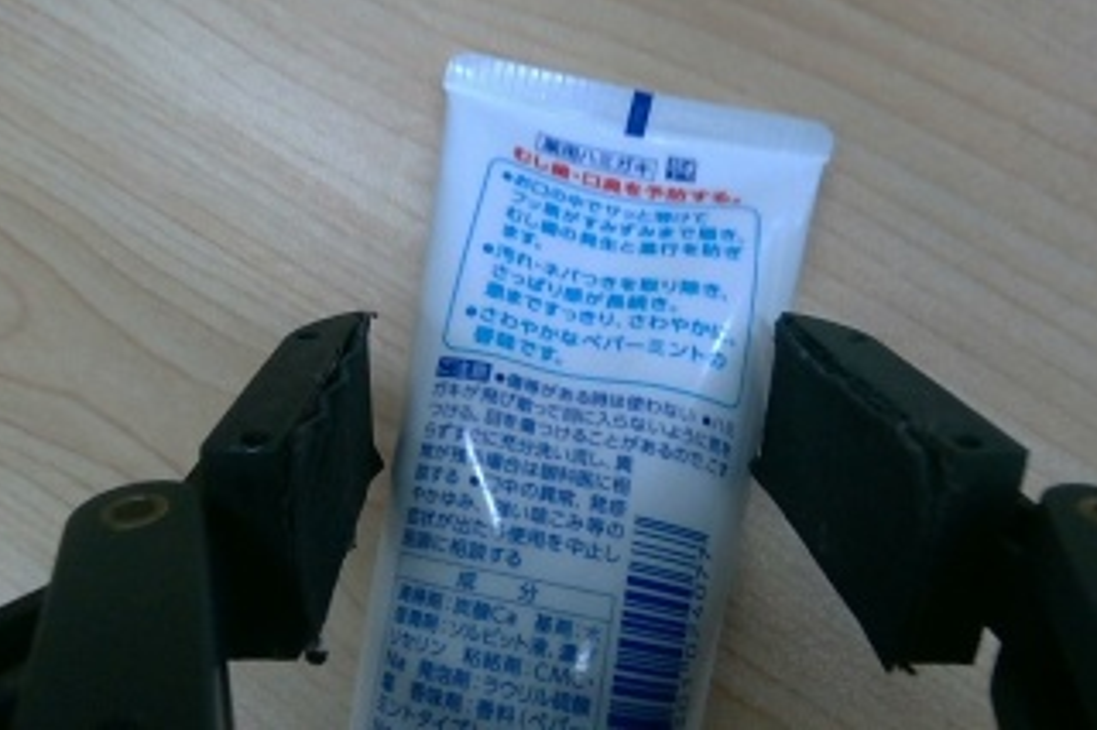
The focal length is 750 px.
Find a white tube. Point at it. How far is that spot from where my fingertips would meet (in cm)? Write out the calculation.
Where the fingertips would meet: pixel (565, 361), depth: about 11.2 cm
White tube: pixel (587, 423), depth: about 9.1 cm
Ahead = object depth - fingertip depth = 9.1 - 11.2 = -2.1 cm
Right of the fingertips: about 0.1 cm
Down from the fingertips: about 0.6 cm
Distance = sqrt(ahead^2 + right^2 + down^2) = sqrt((-2.1)^2 + 0.1^2 + 0.6^2) = 2.2 cm
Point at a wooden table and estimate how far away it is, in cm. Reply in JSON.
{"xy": [35, 128], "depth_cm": 12.7}
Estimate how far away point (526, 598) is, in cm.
8.7
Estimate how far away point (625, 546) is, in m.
0.088
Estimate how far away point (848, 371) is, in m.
0.079
